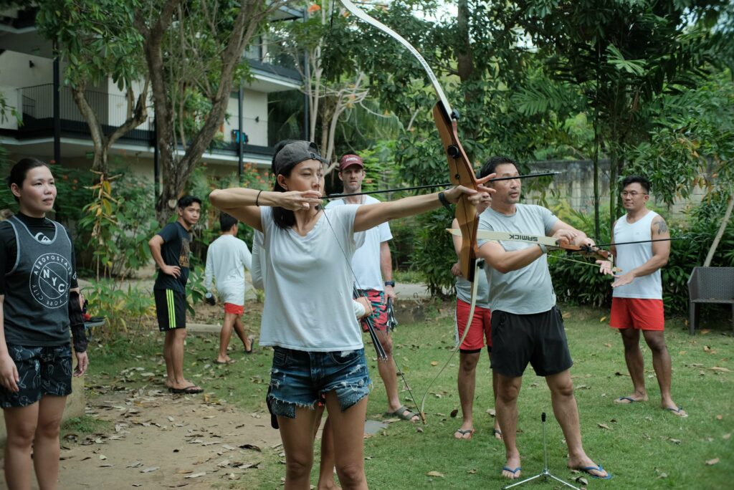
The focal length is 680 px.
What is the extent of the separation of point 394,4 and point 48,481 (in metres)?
6.67

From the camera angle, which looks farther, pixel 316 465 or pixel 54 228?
pixel 316 465

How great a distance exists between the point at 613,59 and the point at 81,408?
689 centimetres

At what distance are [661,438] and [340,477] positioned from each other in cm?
269

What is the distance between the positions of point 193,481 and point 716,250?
7.22 metres

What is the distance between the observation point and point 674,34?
489cm

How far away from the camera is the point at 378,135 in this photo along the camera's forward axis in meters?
24.3

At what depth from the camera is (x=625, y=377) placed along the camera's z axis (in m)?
6.23

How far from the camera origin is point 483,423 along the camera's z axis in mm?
4949

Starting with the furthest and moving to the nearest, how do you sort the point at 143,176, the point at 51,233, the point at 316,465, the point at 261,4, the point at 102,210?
the point at 143,176, the point at 261,4, the point at 102,210, the point at 316,465, the point at 51,233

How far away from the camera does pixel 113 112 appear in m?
18.8

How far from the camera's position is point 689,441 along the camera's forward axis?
4281 millimetres

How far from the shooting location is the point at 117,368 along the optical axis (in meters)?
7.03

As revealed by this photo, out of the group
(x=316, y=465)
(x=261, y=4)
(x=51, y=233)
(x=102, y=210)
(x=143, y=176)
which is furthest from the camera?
(x=143, y=176)

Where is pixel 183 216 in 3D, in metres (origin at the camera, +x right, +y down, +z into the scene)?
(-1.64, -0.25, 6.09)

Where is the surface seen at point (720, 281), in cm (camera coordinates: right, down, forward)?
(384, 39, 737)

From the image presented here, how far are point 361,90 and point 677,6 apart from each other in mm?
18559

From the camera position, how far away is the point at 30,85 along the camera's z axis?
1797 cm

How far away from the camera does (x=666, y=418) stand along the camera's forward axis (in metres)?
4.81

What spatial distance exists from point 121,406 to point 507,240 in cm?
392

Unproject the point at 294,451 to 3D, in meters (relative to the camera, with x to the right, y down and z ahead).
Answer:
(-0.28, 0.80, 2.63)

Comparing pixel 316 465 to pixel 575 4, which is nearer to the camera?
pixel 316 465

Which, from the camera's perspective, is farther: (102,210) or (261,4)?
(261,4)
